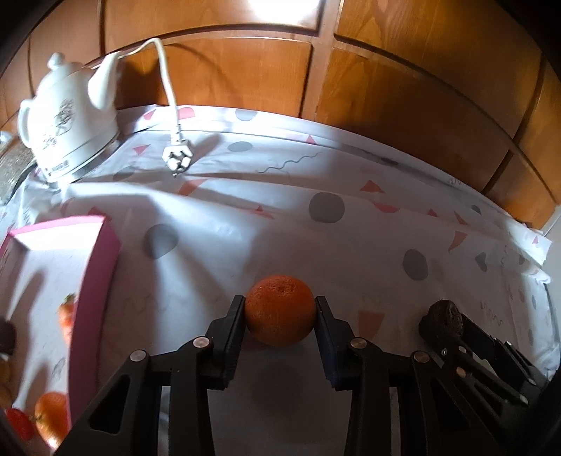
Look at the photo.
Depth-wise, how much farther is the spot at (208, 200) than the spot at (292, 301)? No need to be exact. Write numbers in words.
Seven centimetres.

How far is the spot at (212, 77) located from the spot at (371, 349)? No need to be exact. Write numbers in words.
Thirty-five centimetres.

Estimate the camera's range to the spot at (212, 77). No need to be exact. Write numbers in words.
Twenty-three centimetres.

Which has more distance from the camera: the spot at (371, 349) or the spot at (366, 278)?
The spot at (366, 278).

What distance is the spot at (310, 254) from the camera at? No need to be exact. Write numbers in words.
Sixteen centimetres.

Report the depth value at the spot at (107, 209). No need to be exact. Write numbers in words.
Fifteen centimetres.

How much distance lies between the spot at (208, 200) and the spot at (292, 301), point to point? No need to be exact. Write numbers in words.
Eleven centimetres.

dist the spot at (107, 209) to the spot at (310, 254)? No need to be exact. Write numbers in words.
Nineteen centimetres.

